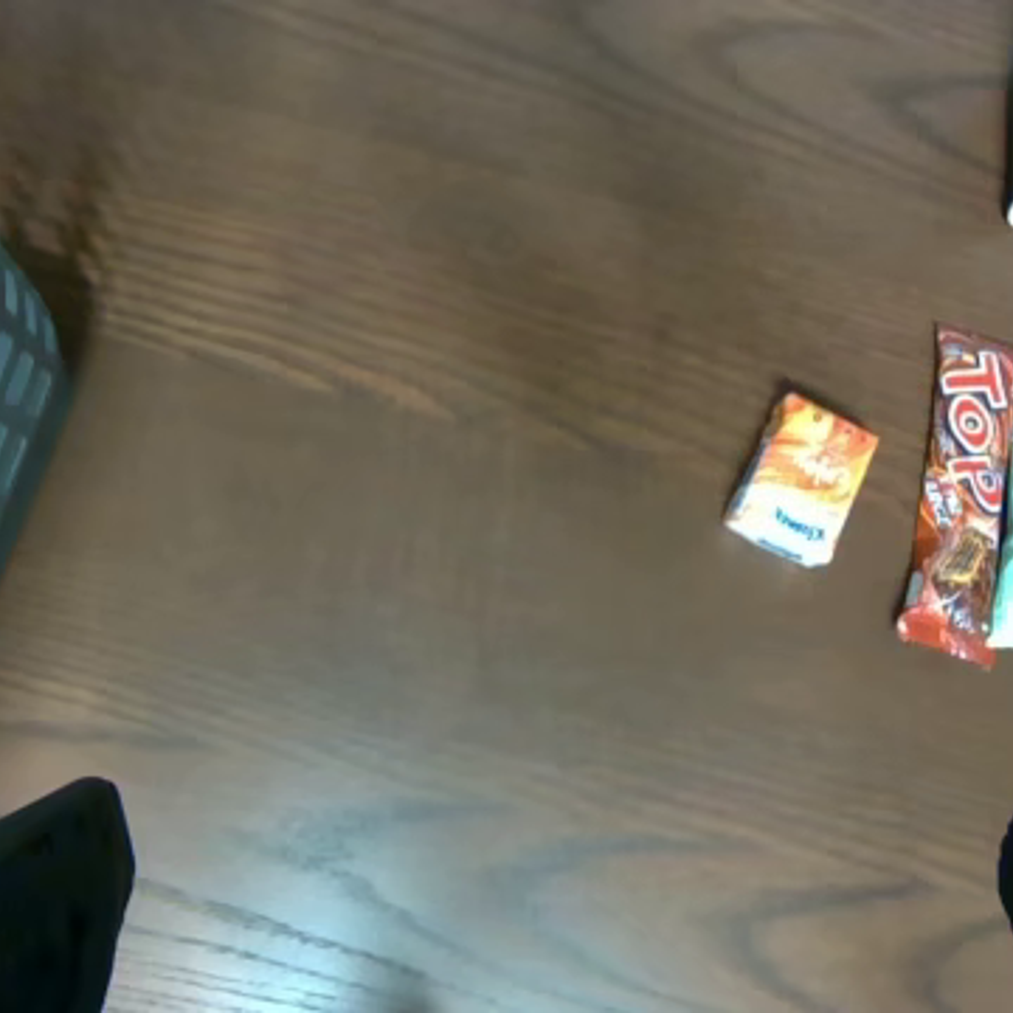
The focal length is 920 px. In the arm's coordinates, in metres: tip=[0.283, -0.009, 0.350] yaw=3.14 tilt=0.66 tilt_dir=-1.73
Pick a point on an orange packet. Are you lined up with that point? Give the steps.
Orange packet: at (803, 476)
Where the gripper would land, going straight down: (469, 718)
Gap right in the image ~ 0.162 m
Gap up in the image ~ 0.120 m
Image right, in the arm's axes = (cos(yaw), sin(yaw)) = (cos(3.14), sin(3.14)) = (-1.000, 0.002)
Image up, in the arm's axes = (-sin(yaw), cos(yaw)) = (-0.002, -1.000)
Move = gap right * image right + gap up * image up = 0.162 * (-1.000, 0.002) + 0.120 * (-0.002, -1.000) = (-0.162, -0.120) m
Goal = tip + move = (0.283, -0.009) + (-0.162, -0.120) = (0.121, -0.129) m
Length of the move = sqrt((-0.162)**2 + (-0.120)**2) = 0.202 m
Lined up (within 0.02 m)? 0.202 >= 0.02, so no
